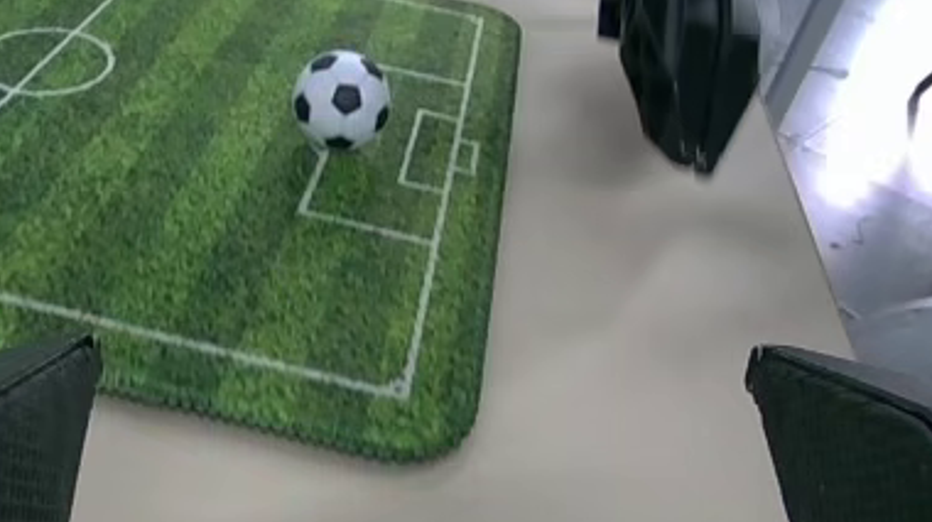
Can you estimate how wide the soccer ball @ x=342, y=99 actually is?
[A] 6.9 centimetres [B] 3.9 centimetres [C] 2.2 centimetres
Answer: [C]
